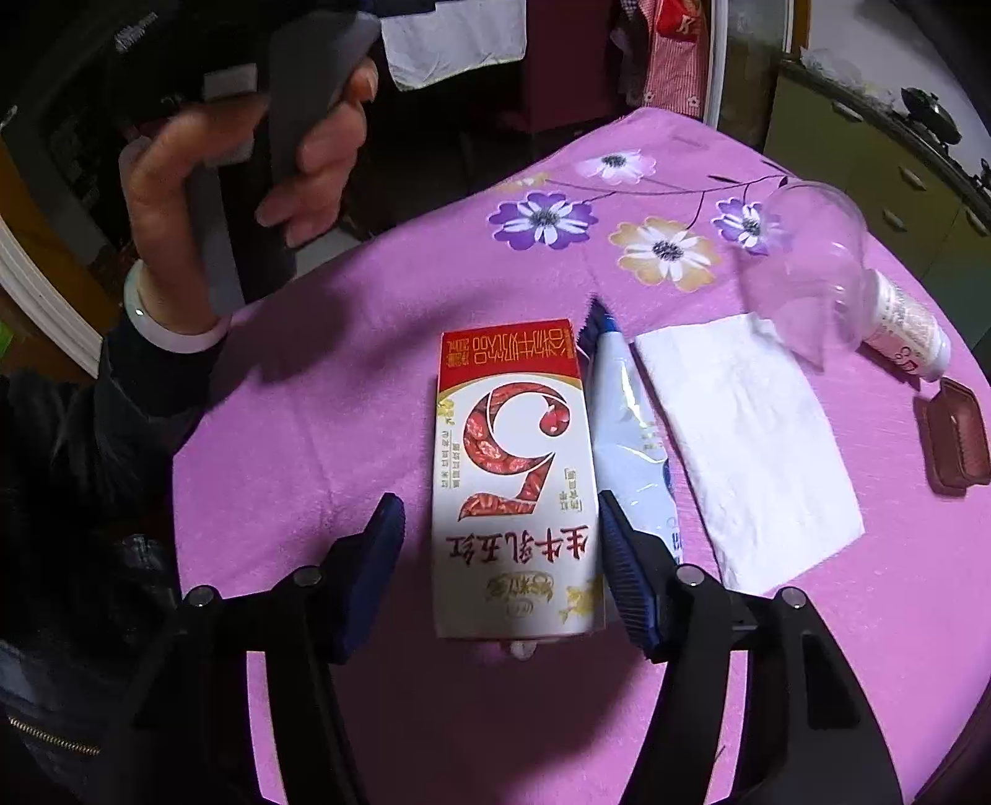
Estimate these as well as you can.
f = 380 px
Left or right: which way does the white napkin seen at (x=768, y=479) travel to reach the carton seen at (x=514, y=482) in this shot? left
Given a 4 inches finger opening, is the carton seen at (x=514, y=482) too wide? no
